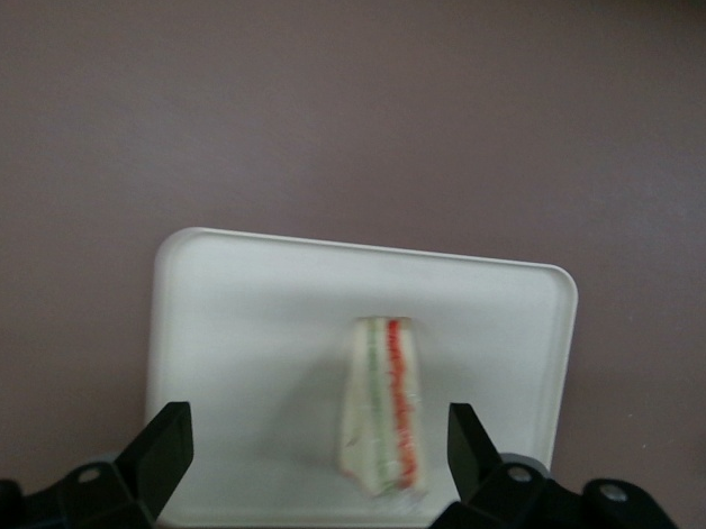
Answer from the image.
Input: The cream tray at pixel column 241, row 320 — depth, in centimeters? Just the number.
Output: 37.5
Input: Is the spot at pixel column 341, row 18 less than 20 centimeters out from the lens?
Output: no
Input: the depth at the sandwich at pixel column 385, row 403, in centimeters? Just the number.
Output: 35.7
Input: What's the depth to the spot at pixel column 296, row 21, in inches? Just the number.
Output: 14.2
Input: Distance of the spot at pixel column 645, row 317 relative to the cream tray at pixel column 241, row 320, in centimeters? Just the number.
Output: 39.4
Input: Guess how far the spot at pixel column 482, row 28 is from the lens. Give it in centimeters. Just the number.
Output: 38.1
